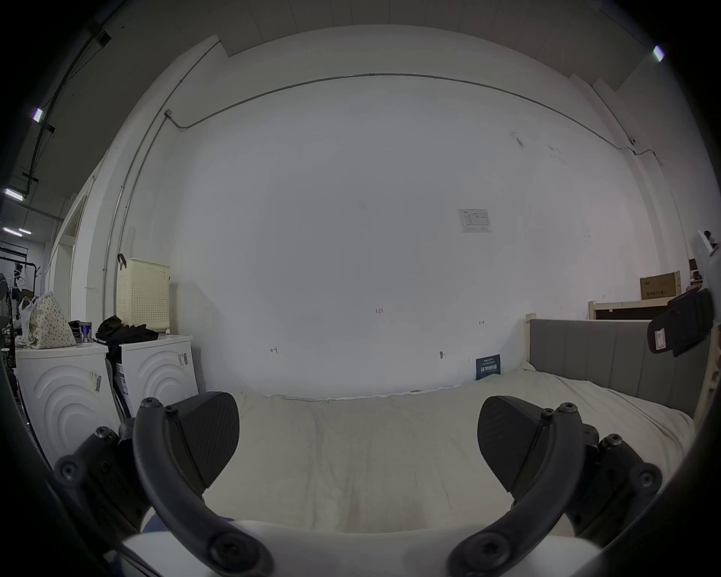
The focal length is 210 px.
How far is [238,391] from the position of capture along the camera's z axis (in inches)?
41.09

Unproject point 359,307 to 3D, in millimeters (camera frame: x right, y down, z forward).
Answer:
(-6, 96, 1178)

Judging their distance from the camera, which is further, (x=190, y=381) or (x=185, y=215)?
(x=185, y=215)

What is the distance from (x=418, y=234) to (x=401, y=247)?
0.439ft

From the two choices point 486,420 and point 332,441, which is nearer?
point 486,420

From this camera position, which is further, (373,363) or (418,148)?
(418,148)

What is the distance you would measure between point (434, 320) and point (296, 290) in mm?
805

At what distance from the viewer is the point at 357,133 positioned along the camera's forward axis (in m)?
1.285

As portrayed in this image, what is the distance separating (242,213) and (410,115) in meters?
1.475

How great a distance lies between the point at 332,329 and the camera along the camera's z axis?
3.849ft

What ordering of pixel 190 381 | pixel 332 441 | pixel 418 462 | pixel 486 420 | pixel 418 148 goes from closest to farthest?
1. pixel 486 420
2. pixel 418 462
3. pixel 332 441
4. pixel 190 381
5. pixel 418 148

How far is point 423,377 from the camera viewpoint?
3.681 ft

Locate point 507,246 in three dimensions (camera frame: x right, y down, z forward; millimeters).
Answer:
(958, -285, 1172)

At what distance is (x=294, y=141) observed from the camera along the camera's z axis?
1300 millimetres

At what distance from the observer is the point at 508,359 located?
1100 mm

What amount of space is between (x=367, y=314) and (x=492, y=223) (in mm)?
1005

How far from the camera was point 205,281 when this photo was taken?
1.245 metres

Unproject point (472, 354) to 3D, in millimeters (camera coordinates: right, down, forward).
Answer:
(657, 385, 1122)

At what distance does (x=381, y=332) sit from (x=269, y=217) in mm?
995

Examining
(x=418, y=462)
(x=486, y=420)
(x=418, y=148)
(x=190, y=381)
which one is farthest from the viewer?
(x=418, y=148)

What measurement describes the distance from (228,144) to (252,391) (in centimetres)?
197.1

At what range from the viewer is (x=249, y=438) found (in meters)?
0.590

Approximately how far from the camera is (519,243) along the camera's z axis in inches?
46.03
